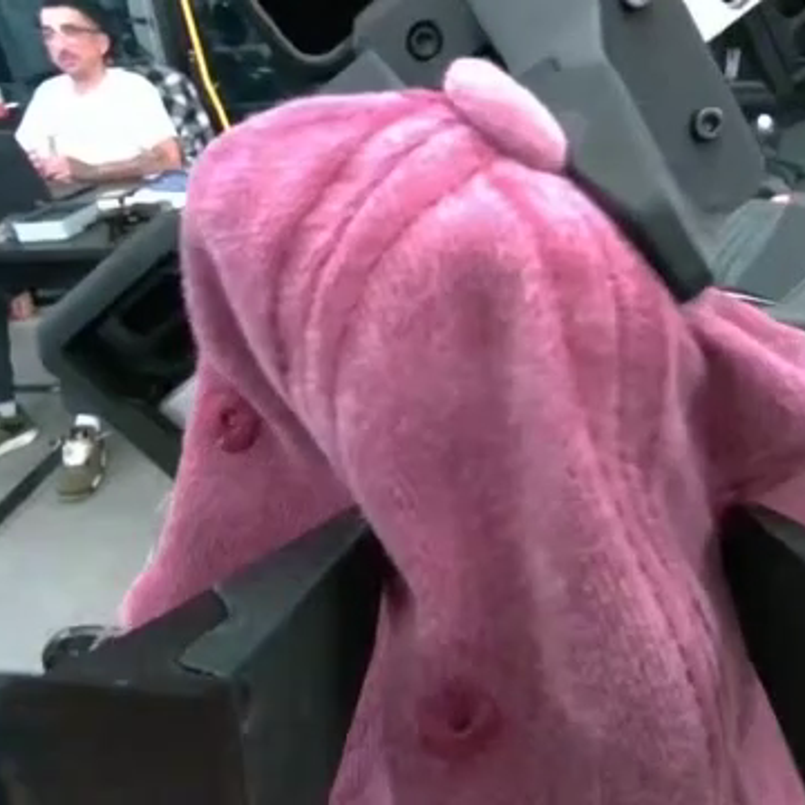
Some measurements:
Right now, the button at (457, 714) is 3.2 cm from the gripper tips.
